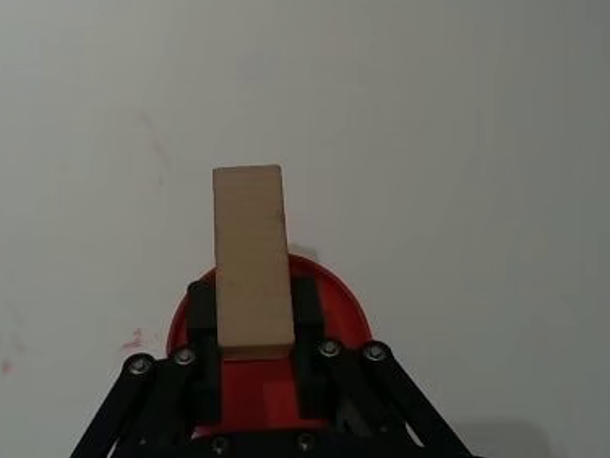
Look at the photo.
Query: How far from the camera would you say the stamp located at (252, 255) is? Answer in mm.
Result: approximately 163 mm
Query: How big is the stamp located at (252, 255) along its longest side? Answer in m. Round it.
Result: approximately 0.05 m
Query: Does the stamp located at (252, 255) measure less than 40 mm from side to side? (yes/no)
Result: yes
